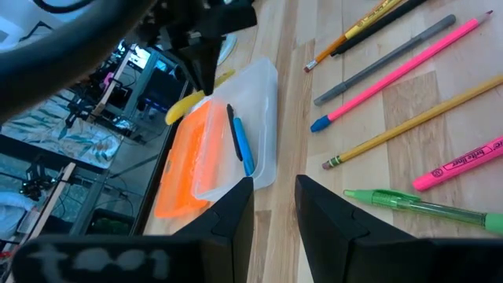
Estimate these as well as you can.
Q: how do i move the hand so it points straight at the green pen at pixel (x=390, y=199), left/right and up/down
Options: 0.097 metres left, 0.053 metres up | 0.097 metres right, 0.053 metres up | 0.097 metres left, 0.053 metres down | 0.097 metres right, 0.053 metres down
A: 0.097 metres right, 0.053 metres down
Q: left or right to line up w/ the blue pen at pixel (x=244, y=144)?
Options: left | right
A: left
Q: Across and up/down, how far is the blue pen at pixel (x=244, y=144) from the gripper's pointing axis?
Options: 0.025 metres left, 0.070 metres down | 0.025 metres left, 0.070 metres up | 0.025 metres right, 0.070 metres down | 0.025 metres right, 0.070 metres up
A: 0.025 metres left, 0.070 metres down
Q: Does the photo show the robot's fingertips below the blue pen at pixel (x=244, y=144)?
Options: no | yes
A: yes
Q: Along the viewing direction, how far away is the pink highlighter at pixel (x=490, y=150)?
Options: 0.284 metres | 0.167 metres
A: 0.167 metres
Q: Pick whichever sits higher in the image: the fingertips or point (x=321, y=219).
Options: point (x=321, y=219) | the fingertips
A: the fingertips
